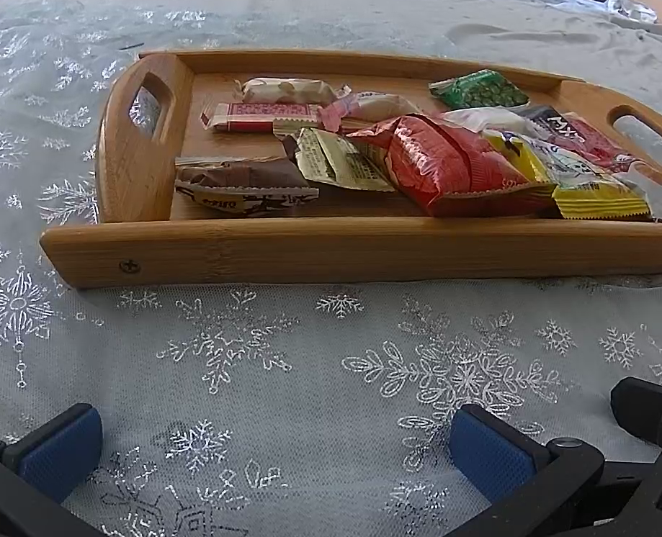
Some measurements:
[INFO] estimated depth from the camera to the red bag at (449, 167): 20.5 centimetres
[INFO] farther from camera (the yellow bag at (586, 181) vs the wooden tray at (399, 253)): the yellow bag
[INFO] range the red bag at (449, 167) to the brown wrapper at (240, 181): 8.1 centimetres
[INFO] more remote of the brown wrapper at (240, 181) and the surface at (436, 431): the brown wrapper at (240, 181)
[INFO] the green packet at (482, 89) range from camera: 33.1 centimetres
